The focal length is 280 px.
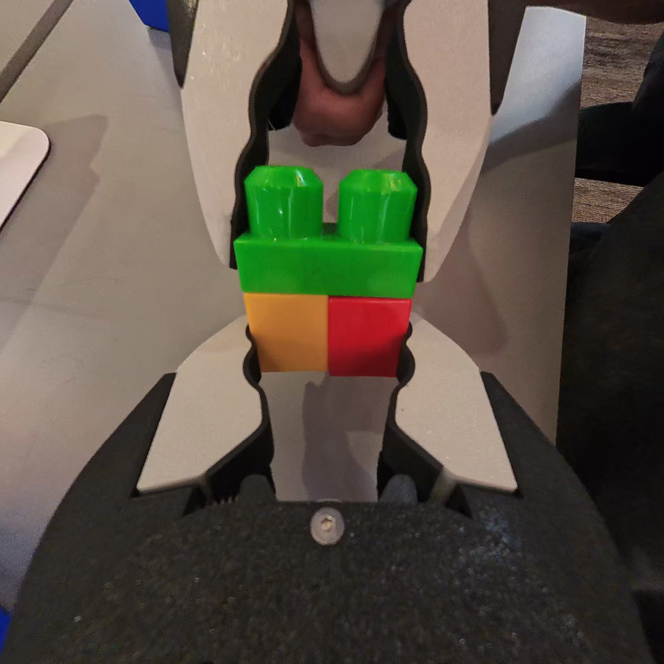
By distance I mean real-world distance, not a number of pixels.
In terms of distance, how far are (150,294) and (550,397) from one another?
314 mm

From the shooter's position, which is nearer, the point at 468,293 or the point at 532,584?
the point at 532,584

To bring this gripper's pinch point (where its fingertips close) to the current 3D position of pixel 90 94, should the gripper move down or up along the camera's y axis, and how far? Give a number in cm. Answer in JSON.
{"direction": "up", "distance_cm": 24.2}

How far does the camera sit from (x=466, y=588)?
0.042 meters

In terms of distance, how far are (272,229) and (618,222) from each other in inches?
10.97

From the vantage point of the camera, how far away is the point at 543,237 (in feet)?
0.736

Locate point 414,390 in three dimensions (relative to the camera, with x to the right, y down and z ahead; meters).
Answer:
(0.024, 0.017, 0.082)

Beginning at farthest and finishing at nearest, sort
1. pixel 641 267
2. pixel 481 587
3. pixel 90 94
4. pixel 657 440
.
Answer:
pixel 90 94, pixel 641 267, pixel 657 440, pixel 481 587

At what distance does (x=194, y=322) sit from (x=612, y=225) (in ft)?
1.124

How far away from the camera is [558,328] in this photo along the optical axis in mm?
205

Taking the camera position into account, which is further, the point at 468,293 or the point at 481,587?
the point at 468,293

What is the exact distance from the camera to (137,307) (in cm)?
22.9

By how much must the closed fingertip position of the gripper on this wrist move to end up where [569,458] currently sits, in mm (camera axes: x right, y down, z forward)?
(159, 94, 42)

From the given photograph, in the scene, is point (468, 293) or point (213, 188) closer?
point (213, 188)

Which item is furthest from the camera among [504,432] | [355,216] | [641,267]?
[641,267]

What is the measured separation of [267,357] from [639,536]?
0.202 meters

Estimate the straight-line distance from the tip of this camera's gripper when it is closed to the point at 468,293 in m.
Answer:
0.131

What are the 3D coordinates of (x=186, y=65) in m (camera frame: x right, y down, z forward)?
(-0.045, -0.082, 0.086)

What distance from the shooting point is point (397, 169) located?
249 millimetres

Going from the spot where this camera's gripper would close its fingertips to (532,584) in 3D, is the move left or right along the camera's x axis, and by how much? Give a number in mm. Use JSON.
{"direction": "right", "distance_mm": 31}

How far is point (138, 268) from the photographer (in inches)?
9.40

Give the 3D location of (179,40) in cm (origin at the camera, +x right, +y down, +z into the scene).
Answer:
(-4.6, -8.8, 8.5)

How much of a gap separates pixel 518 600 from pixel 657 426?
18.8 cm

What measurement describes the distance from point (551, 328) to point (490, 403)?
0.176 metres

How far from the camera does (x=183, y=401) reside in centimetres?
7.8

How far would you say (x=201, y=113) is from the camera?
0.289 ft

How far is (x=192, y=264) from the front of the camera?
0.237m
